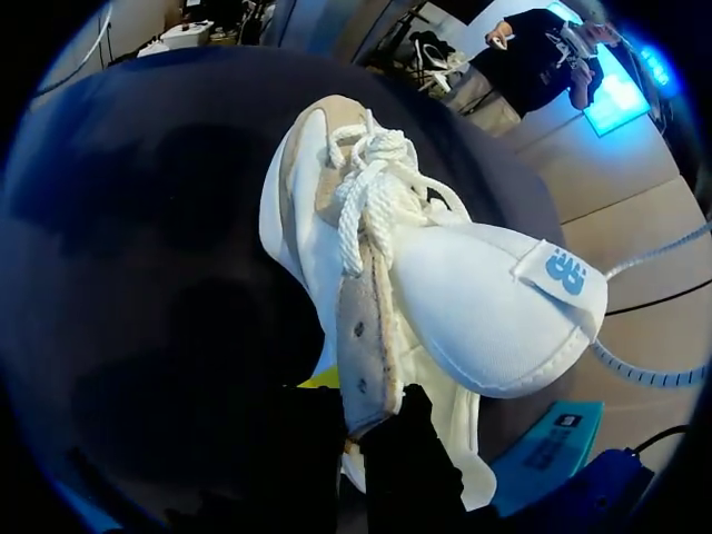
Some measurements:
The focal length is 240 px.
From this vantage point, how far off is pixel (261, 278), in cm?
16.4 centimeters

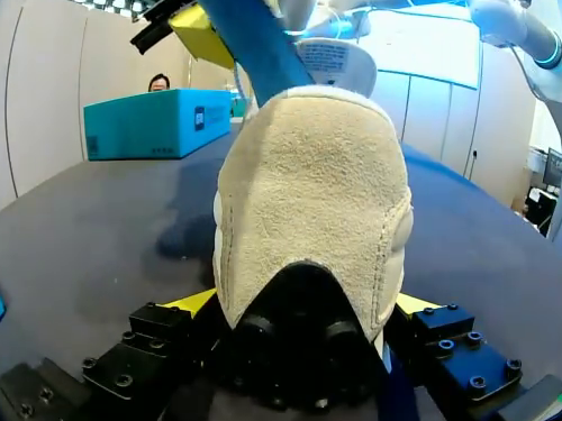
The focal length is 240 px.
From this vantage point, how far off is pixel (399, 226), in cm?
7.6 centimeters

